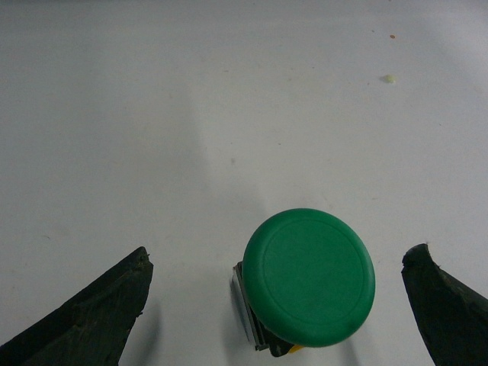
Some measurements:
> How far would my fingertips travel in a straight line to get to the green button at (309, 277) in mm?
Approximately 19 mm.
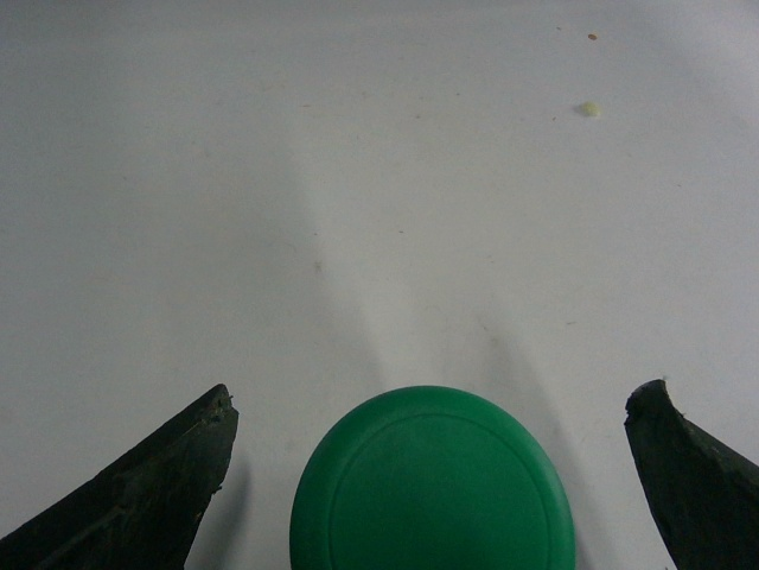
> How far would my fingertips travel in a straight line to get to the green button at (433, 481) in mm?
Approximately 33 mm.
